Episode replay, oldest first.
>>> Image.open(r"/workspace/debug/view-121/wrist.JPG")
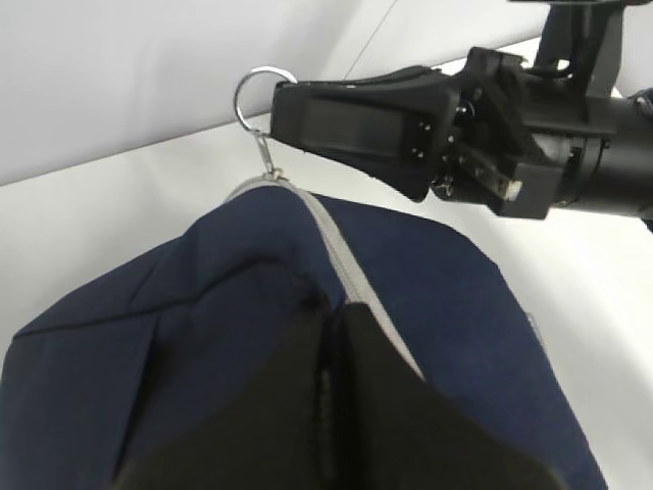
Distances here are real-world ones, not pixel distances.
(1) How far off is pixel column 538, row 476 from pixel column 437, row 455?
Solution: I get 1.1cm.
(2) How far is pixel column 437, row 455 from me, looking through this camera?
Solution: Somewhere near 6.0cm.
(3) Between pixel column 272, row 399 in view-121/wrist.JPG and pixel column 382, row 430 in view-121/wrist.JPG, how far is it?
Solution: I'd say 1.7cm.
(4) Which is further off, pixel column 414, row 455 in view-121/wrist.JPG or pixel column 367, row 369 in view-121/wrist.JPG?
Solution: Pixel column 367, row 369 in view-121/wrist.JPG sits farther back.
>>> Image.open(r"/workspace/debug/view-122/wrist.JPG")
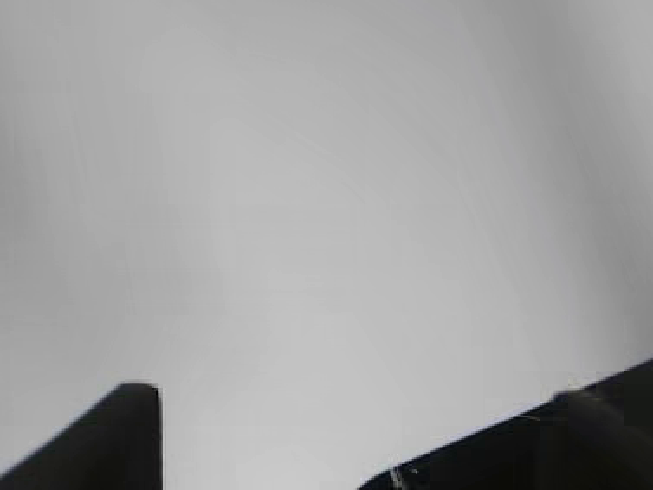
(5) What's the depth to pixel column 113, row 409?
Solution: Close to 10.7cm.
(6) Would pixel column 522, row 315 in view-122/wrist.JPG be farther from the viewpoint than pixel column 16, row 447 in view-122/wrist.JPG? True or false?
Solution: True.
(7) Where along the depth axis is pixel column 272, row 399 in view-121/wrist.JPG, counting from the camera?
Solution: The camera is 7.5cm from pixel column 272, row 399 in view-121/wrist.JPG.
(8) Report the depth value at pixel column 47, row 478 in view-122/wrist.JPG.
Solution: It's 8.9cm away.
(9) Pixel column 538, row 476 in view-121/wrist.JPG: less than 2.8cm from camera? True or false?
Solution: False.
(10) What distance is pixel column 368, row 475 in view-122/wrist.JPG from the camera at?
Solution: Maybe 35.1cm.
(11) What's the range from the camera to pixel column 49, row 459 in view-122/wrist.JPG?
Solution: I'd estimate 9.3cm.
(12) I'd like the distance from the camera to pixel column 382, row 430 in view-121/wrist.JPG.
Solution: Depth: 6.7cm.
